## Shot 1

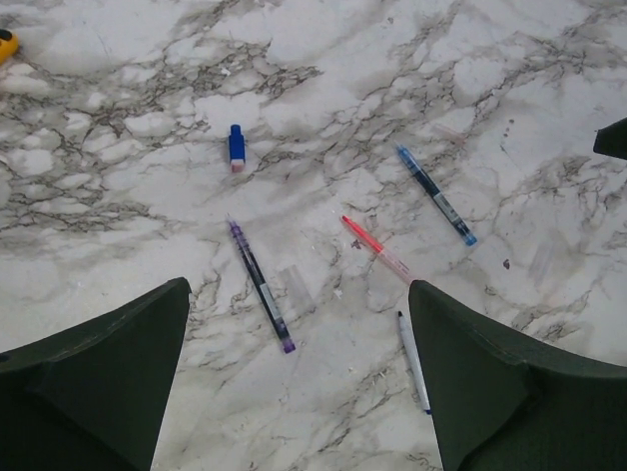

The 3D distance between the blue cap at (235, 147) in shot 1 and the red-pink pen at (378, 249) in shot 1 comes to 15 cm.
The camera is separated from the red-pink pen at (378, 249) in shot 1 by 34 cm.
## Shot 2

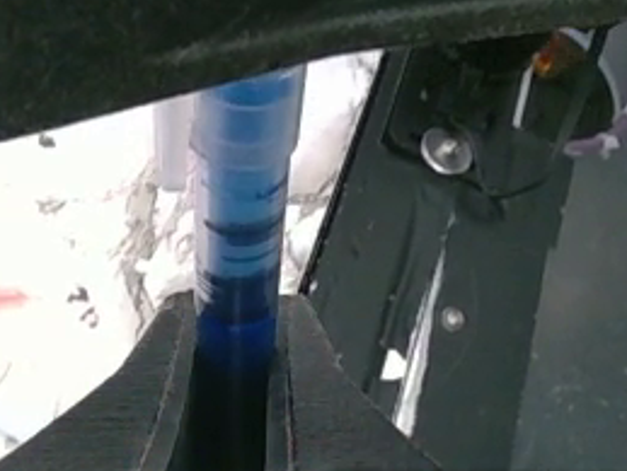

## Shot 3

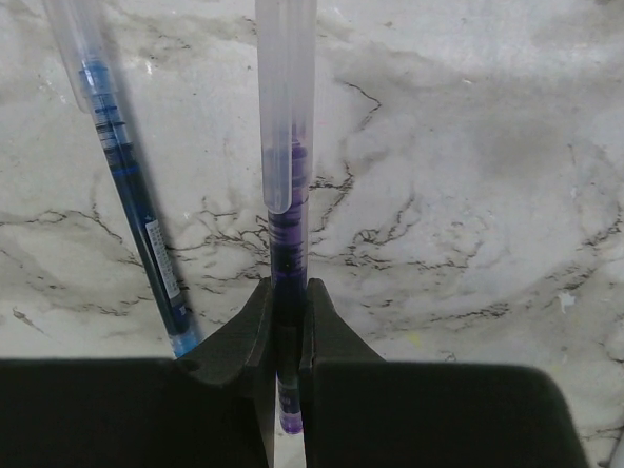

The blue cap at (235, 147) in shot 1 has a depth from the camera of 33 cm.
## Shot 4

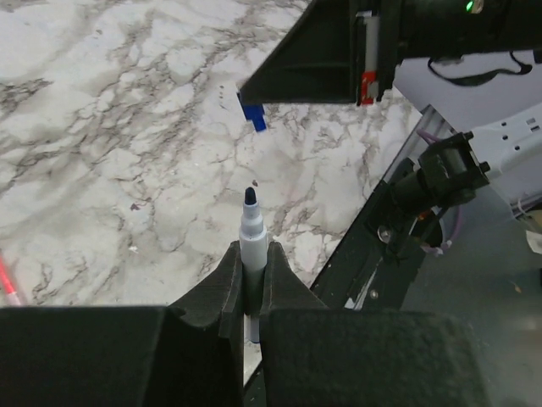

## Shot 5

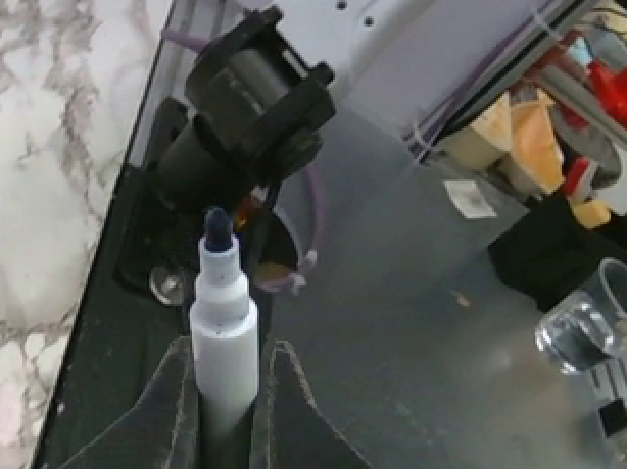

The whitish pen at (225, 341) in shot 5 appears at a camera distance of 11 cm.
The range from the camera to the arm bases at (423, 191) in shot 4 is 49 cm.
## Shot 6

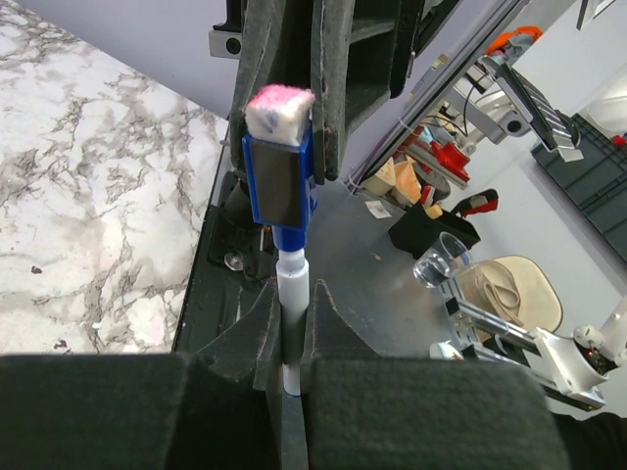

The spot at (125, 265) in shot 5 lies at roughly 49 cm from the camera.
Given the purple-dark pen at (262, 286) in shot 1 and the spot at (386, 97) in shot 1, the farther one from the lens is the spot at (386, 97) in shot 1.
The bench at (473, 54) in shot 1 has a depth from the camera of 42 cm.
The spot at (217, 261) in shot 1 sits 32 cm from the camera.
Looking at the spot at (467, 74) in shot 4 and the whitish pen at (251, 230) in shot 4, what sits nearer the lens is the whitish pen at (251, 230) in shot 4.
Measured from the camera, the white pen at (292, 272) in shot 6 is 11 cm away.
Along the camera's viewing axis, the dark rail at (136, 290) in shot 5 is 49 cm out.
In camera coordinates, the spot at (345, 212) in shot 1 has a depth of 35 cm.
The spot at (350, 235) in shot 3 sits 16 cm from the camera.
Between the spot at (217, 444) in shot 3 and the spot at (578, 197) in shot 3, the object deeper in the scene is the spot at (578, 197) in shot 3.
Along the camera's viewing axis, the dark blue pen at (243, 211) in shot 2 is 10 cm out.
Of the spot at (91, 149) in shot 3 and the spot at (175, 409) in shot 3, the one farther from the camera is the spot at (91, 149) in shot 3.
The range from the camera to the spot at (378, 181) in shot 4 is 56 cm.
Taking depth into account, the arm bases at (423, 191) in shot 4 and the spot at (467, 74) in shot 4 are 33 cm apart.
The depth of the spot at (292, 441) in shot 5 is 9 cm.
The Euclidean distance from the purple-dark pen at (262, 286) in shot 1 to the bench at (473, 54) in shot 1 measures 34 cm.
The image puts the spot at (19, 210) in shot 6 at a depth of 38 cm.
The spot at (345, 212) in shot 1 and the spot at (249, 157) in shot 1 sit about 10 cm from each other.
